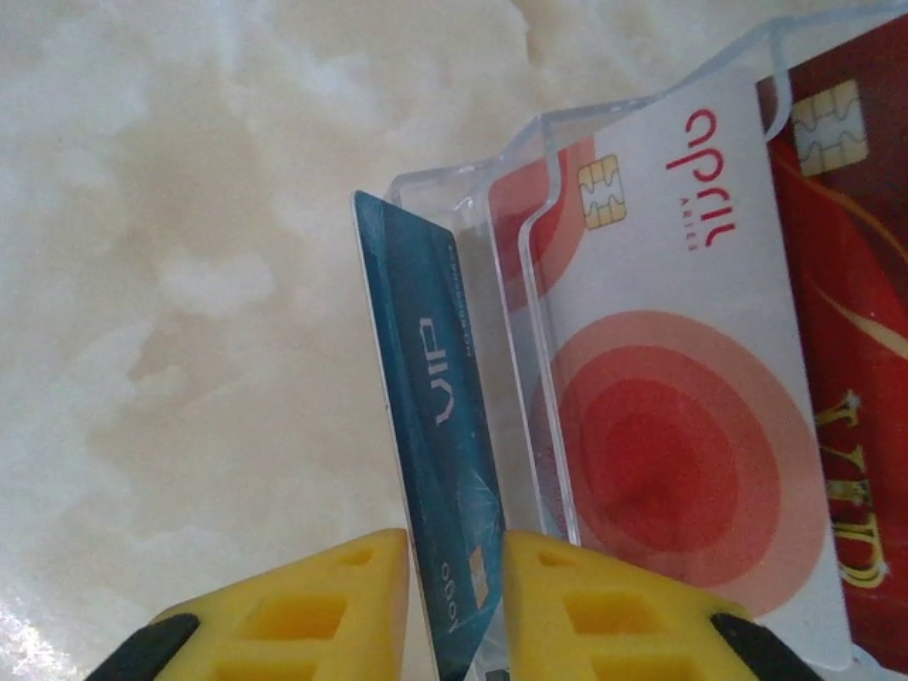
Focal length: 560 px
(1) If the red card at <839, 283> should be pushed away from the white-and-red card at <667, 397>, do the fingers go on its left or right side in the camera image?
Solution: Left.
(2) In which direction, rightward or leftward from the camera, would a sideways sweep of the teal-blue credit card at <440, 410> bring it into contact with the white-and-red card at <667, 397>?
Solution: Rightward.
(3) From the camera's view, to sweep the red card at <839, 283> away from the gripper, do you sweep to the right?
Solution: Yes.
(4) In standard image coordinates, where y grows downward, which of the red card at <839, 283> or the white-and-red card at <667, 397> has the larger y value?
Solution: The white-and-red card.
